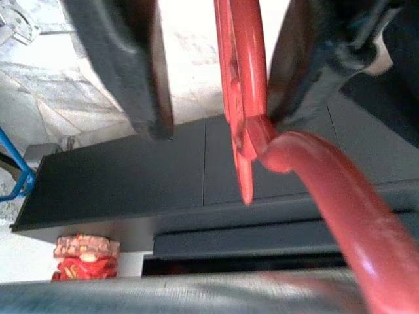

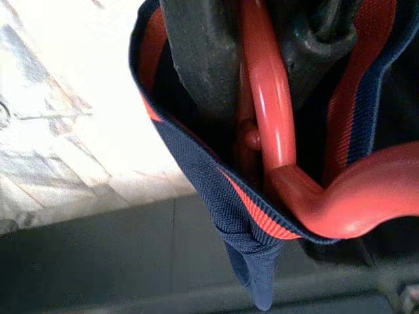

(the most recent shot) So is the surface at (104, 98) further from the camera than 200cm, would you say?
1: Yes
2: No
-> 2
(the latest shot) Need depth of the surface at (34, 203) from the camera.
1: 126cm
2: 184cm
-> 1
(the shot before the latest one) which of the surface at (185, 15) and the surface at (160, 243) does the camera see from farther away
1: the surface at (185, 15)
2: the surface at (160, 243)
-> 2
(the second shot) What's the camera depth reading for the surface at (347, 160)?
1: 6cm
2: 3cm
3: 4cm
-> 1
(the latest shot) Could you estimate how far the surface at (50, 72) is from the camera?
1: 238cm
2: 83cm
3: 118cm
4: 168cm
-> 2
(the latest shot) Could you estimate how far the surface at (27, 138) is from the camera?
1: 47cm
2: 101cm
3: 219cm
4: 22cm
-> 2
